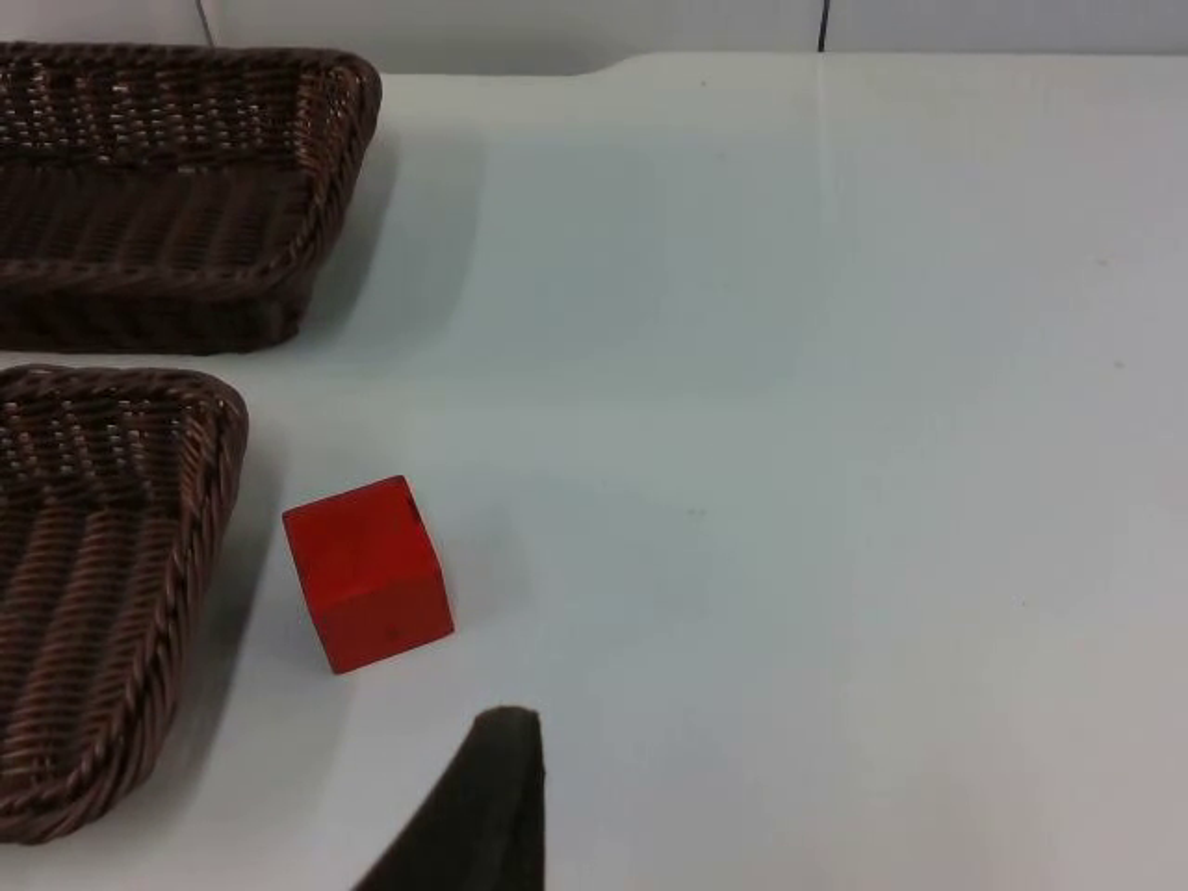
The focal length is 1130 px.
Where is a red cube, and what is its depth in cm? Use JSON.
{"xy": [368, 574], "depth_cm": 41.1}
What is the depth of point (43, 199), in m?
0.62
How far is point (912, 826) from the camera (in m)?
0.39
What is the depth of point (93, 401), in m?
0.46
